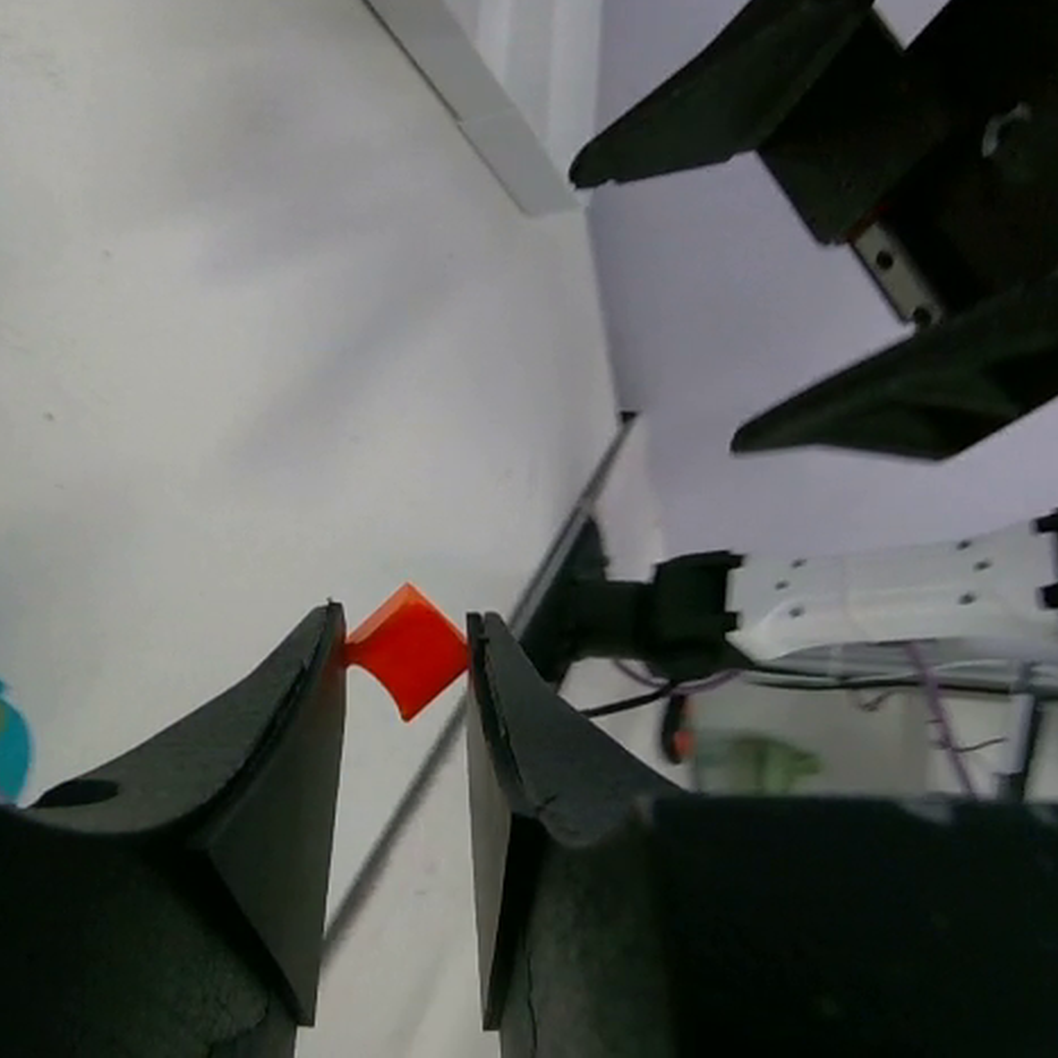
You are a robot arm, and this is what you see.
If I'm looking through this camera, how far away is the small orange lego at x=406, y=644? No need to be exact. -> 6 inches
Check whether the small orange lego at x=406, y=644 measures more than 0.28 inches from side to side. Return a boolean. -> True
